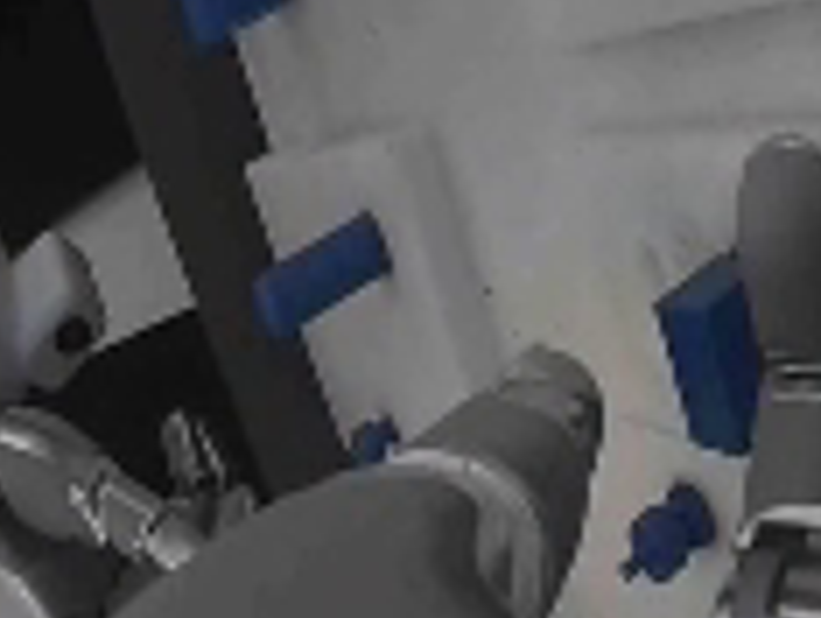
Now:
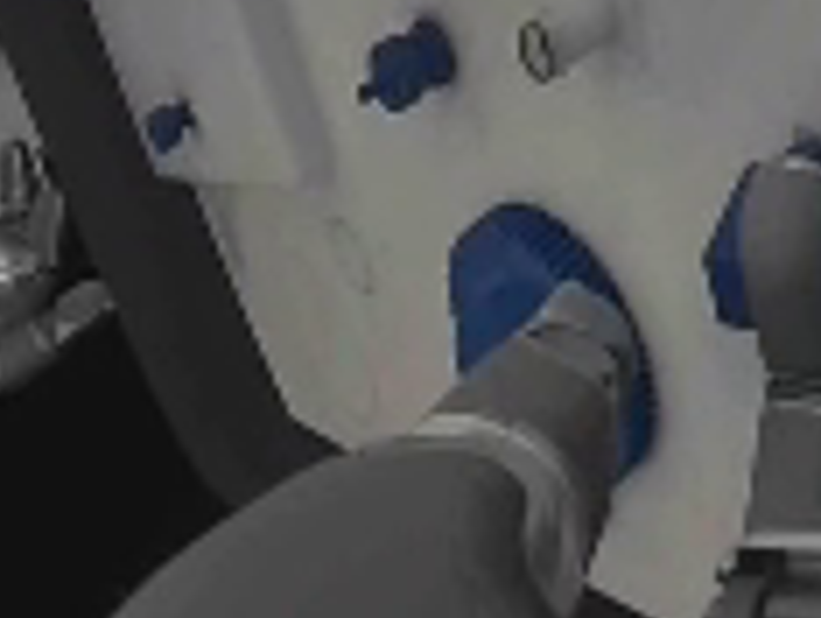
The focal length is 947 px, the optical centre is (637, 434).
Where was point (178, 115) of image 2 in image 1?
[382, 432]
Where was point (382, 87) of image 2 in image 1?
[643, 563]
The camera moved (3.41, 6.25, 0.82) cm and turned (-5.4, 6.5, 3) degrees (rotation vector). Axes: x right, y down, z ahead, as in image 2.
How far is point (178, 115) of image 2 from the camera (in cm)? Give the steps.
Same point in image 1: (382, 432)
Lens distortion: too large to triangulate
Depth by eye ≈ 28.2 cm
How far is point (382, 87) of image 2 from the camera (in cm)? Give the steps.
Same point in image 1: (643, 563)
Lens distortion: too large to triangulate
Depth by eye ≈ 18.9 cm
